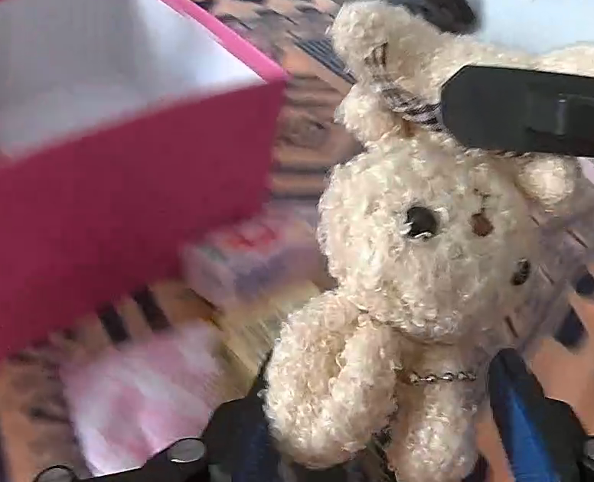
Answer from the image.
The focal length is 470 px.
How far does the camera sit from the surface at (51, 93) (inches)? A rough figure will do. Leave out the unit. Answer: 14
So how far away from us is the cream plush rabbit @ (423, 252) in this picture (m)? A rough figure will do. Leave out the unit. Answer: 0.10
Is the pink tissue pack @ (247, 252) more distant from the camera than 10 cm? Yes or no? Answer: yes
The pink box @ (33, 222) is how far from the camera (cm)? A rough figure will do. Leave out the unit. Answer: 16
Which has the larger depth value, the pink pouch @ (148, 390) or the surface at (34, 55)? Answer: surface at (34, 55)
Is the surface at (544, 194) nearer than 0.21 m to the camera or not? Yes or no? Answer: yes
